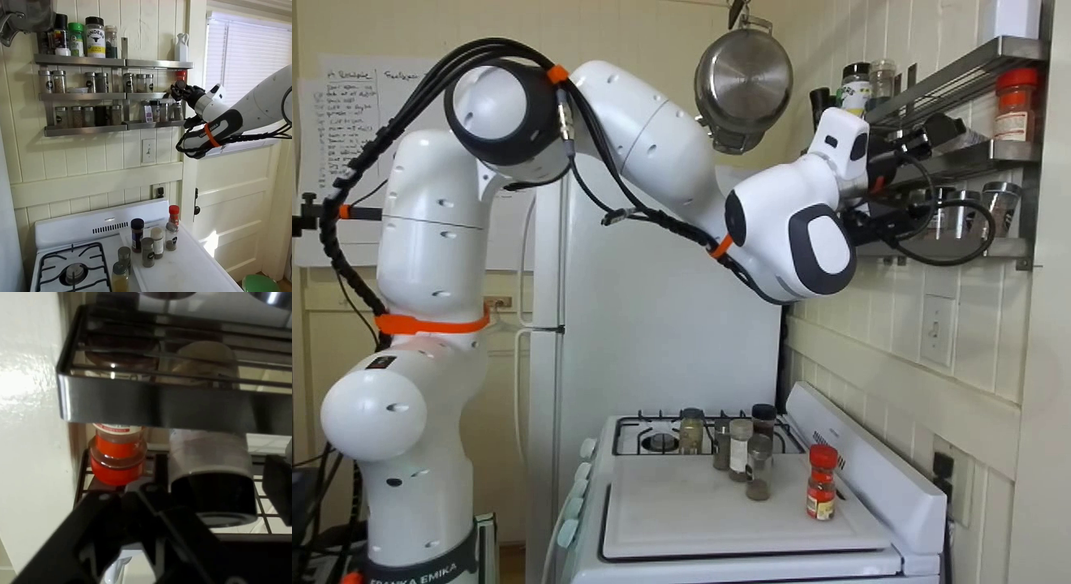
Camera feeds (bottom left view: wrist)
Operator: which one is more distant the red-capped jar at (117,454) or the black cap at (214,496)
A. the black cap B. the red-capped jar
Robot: B
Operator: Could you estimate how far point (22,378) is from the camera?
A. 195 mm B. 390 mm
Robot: A
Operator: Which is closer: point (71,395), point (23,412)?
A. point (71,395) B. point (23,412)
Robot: A
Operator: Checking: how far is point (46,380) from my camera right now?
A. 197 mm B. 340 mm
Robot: A
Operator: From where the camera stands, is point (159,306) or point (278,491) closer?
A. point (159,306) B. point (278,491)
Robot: B
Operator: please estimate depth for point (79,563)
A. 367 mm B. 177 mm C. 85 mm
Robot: C
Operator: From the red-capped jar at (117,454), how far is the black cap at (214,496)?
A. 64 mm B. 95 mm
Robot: B
